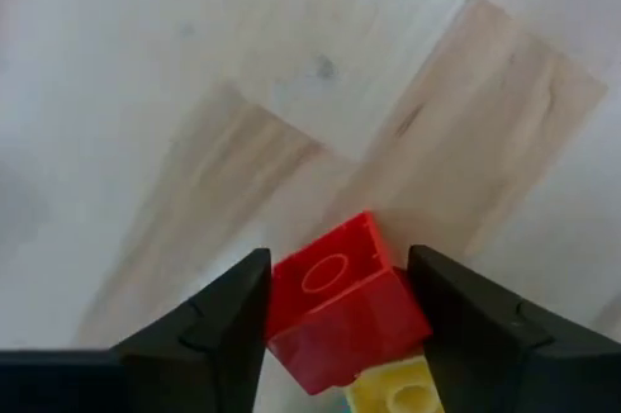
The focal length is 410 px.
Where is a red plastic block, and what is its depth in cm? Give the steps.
Position in the image: (347, 322)
Edge pixels: (267, 345), (399, 275)
Size in the image = √((399 − 267)² + (345 − 275)²) = 149 px
Actual size ≈ 3.2 cm
Depth = focal length × actual size ÷ size in the image = 410 × 3.2 ÷ 149 = 8.8 cm
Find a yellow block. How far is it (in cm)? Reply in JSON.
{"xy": [393, 390], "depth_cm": 9.8}
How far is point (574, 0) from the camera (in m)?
0.093
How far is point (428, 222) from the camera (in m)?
0.110
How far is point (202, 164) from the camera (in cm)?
10.5
